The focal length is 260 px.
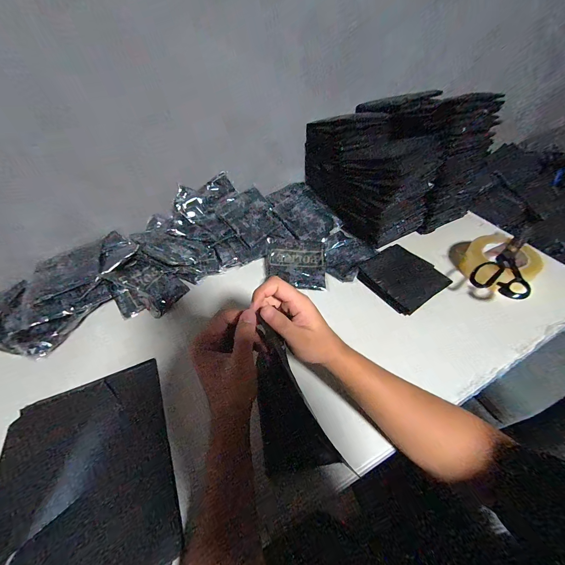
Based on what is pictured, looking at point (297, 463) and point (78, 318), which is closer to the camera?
point (297, 463)

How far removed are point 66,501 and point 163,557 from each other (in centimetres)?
13.8

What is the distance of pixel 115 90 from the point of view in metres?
0.501

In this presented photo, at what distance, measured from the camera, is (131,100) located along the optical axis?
20.45 inches

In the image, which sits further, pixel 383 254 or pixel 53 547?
pixel 383 254

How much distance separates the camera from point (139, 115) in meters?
0.537

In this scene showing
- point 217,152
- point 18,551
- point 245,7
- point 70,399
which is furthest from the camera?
point 217,152

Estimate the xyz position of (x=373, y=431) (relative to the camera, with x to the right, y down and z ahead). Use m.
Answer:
(0.131, 0.215, 0.374)

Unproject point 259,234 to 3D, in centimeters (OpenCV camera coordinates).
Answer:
(-5.3, -11.0, 59.5)

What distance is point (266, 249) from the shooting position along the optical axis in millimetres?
590

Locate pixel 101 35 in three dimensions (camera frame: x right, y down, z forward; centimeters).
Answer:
(-31.7, -43.4, 45.5)

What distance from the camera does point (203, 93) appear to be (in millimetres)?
538

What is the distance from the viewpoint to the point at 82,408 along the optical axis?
0.382m

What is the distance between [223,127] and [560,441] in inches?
48.26

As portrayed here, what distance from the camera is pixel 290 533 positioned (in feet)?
1.047

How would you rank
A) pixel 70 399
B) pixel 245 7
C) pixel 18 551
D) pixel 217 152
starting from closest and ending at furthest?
pixel 18 551, pixel 70 399, pixel 245 7, pixel 217 152

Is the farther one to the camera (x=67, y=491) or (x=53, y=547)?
(x=67, y=491)

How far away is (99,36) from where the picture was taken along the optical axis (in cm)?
45.6

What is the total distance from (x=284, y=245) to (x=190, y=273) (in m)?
0.218

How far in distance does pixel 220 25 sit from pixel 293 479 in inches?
29.70

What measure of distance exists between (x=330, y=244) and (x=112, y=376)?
0.490 metres

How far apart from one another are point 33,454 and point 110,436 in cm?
9.0

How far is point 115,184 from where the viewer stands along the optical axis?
559mm
